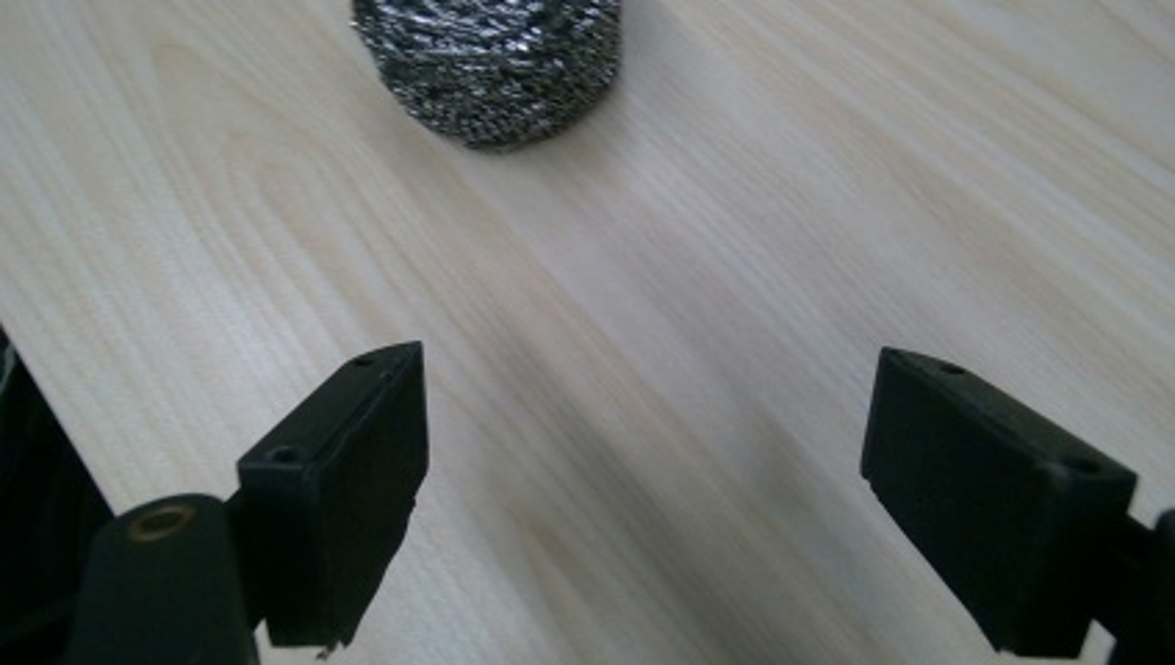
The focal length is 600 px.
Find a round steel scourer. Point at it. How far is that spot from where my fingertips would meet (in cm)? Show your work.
Where the fingertips would meet: pixel (634, 367), depth ≈ 11.2 cm
Round steel scourer: pixel (500, 67), depth ≈ 11.7 cm
Forward = object depth − fingertip depth = 11.7 − 11.2 = 0.5 cm
Right of the fingertips ≈ -2.6 cm
Down from the fingertips ≈ -5.8 cm
Distance = √(forward² + right² + down²) = √(0.5² + (-2.6)² + (-5.8)²) = 6.4 cm
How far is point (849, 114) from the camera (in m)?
0.143
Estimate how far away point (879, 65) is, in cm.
14.6
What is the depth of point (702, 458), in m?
0.127
